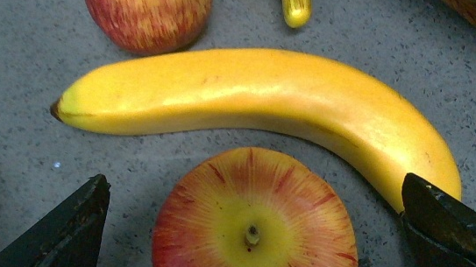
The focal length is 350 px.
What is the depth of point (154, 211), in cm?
16.3
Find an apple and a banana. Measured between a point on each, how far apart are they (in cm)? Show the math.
Apple: at (254, 235), depth ≈ 9.9 cm
Banana: at (310, 97), depth ≈ 15.2 cm
Gap across the image ≈ 5.0 cm
Depth gap = 15.2 - 9.9 = 5.3 cm
Straight-line distance = √(gap across the image² + depth gap²) = √(5.0² + 5.3²) = 7.3 cm
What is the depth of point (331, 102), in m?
0.15
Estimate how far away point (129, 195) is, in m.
0.17
